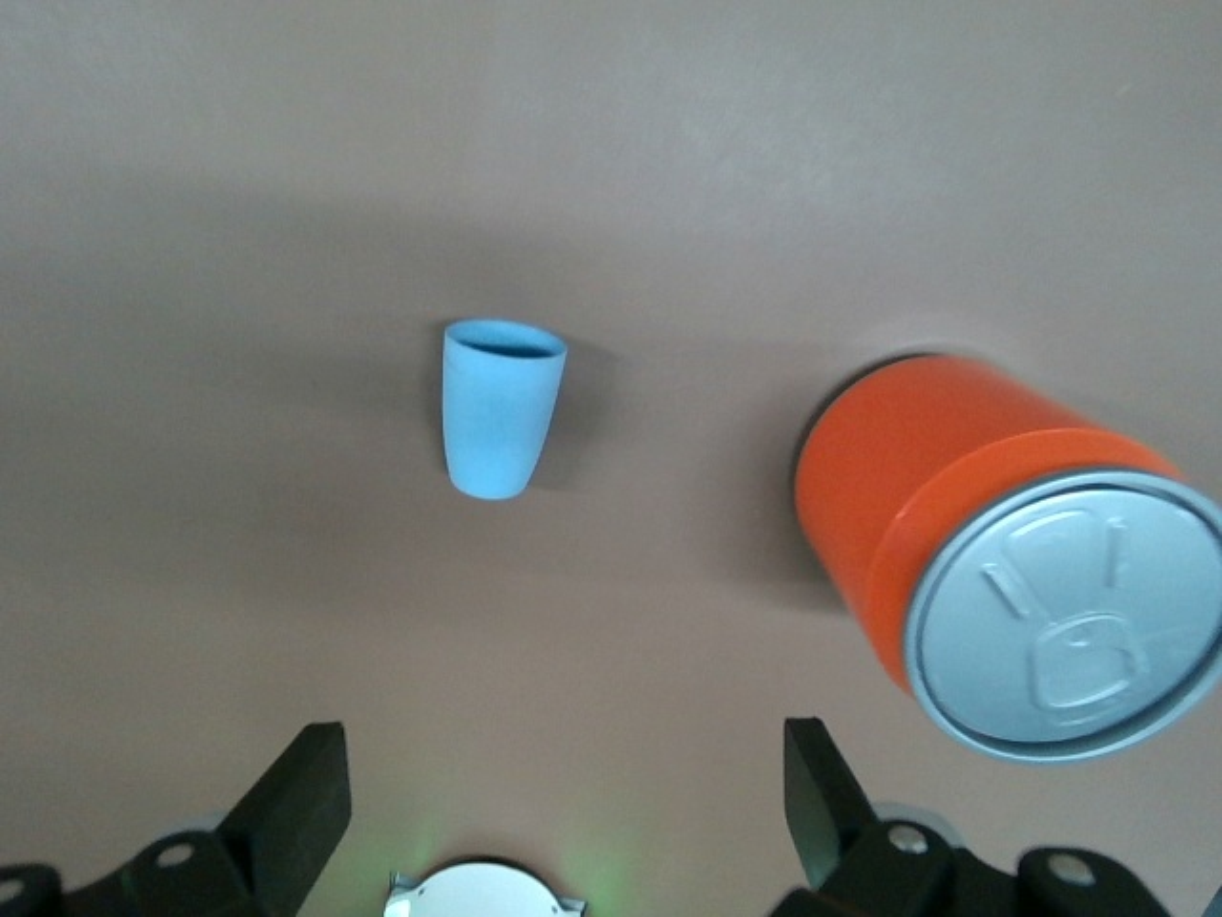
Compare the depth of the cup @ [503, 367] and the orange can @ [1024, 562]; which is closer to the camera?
orange can
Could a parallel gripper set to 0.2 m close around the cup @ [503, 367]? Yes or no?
yes
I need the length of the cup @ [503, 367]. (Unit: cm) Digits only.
12.1
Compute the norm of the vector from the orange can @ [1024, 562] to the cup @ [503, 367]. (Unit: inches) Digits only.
11.9
